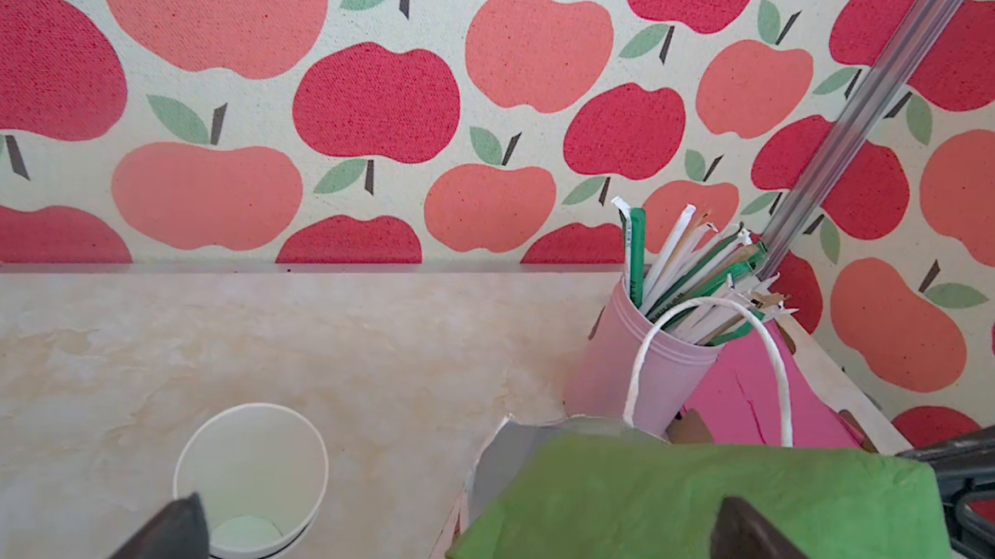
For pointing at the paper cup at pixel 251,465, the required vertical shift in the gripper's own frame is down.
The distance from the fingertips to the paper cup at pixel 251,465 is 0.357 m.
